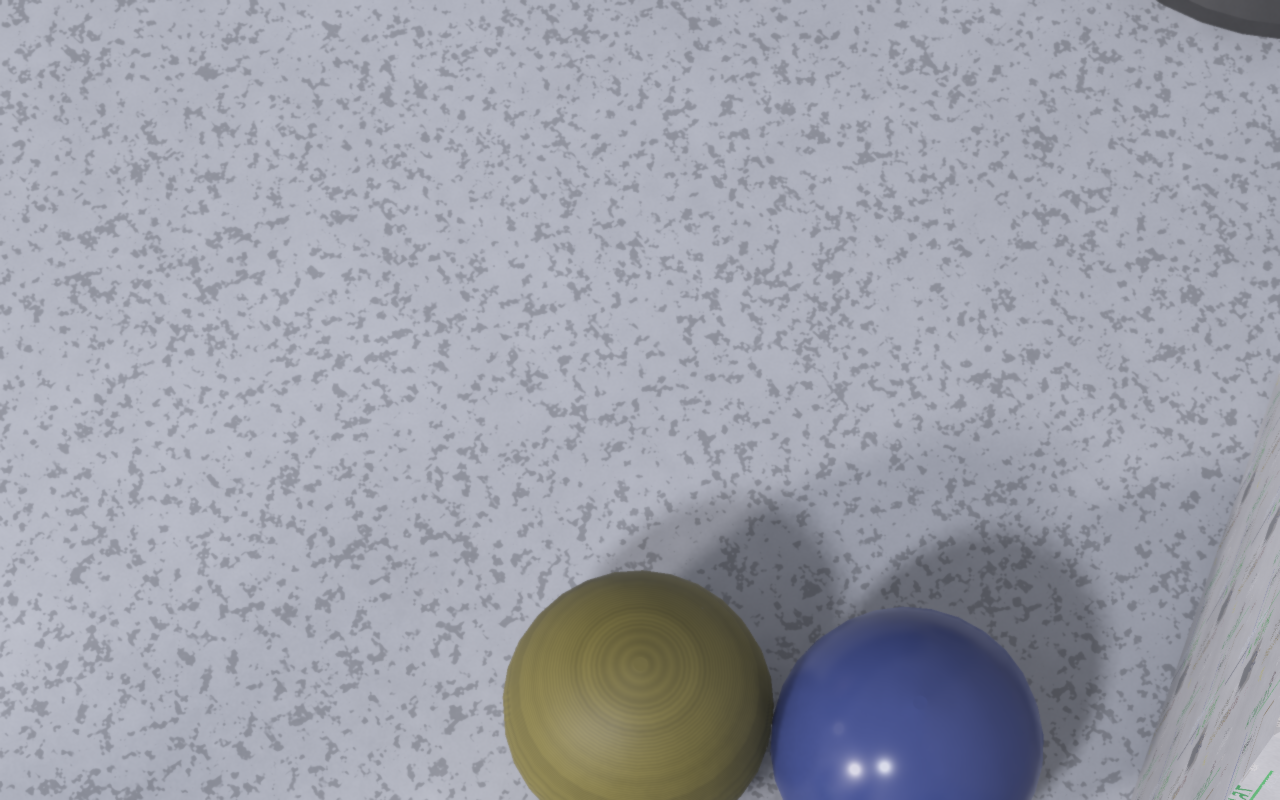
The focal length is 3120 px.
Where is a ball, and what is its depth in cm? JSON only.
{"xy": [638, 694], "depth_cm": 73.4}
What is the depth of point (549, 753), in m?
0.74
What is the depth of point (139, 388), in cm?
83.3
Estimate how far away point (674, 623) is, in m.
0.74
